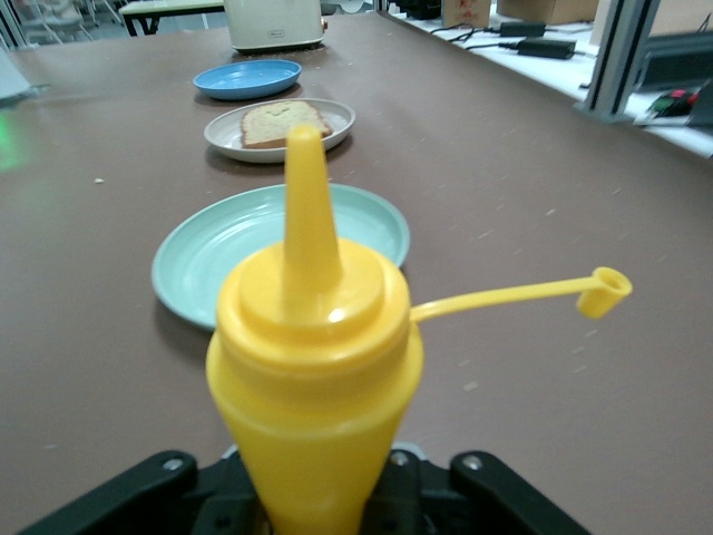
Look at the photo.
closest to cam between the surface at column 274, row 515 and the surface at column 393, row 191?
The surface at column 274, row 515
Let me know how far beyond the surface at column 651, row 484 the surface at column 199, row 104 sits along the viewing direction.
544 mm
What's the distance to the surface at column 86, row 159 from the camera position?
580 mm
How far is the surface at column 97, row 404 from where the picture was taken?
264 mm
